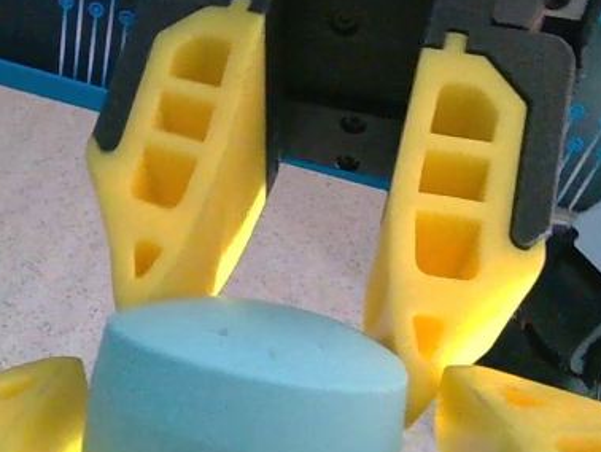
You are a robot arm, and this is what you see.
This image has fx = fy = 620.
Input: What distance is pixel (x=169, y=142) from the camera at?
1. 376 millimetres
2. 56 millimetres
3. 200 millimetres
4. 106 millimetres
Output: 4.
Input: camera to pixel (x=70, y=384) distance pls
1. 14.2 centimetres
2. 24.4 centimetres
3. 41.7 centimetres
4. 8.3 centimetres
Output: 4.
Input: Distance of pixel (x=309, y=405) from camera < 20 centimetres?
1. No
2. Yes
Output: 2.
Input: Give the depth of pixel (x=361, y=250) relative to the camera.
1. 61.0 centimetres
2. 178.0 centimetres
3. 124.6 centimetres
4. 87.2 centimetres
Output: 1.
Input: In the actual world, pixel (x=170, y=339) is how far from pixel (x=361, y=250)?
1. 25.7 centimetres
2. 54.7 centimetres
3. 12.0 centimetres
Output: 2.
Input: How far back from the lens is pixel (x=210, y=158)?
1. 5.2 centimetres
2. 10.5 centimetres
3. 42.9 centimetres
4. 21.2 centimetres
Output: 2.
